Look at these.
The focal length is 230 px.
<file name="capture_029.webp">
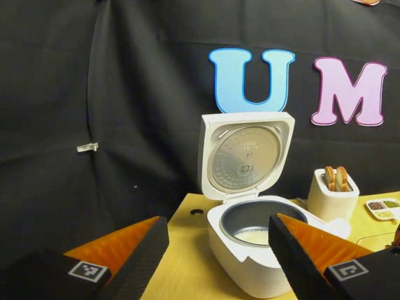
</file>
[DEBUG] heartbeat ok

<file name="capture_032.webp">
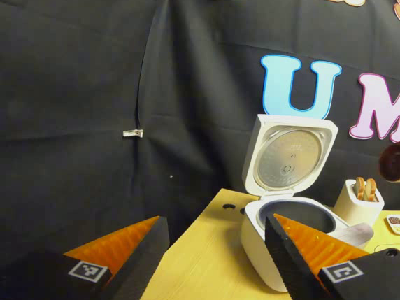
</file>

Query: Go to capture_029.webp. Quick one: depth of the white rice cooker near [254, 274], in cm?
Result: Estimated at 32.5 centimetres.
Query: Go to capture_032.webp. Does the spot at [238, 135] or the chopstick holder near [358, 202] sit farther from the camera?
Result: It would be the spot at [238, 135].
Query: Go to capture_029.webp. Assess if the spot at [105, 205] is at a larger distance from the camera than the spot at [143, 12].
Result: Yes.
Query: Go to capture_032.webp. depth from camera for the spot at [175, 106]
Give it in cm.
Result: That's 94.1 centimetres.
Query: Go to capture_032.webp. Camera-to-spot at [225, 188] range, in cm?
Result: The depth is 98.7 centimetres.
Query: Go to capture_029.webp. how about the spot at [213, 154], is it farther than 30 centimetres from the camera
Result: Yes.
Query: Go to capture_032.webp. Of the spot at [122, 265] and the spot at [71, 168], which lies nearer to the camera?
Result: The spot at [122, 265], I think.
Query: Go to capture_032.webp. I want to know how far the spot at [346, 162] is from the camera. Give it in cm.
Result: 79.2 centimetres or so.
